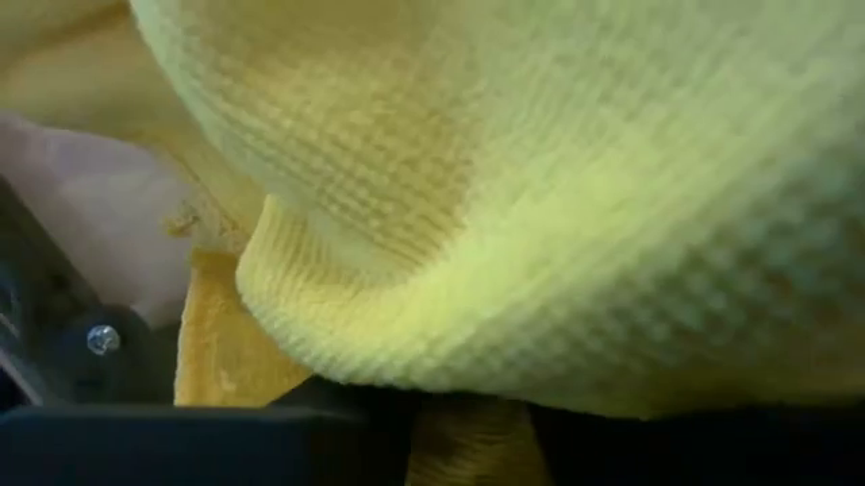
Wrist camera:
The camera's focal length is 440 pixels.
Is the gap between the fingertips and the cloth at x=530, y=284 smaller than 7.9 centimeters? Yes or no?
yes
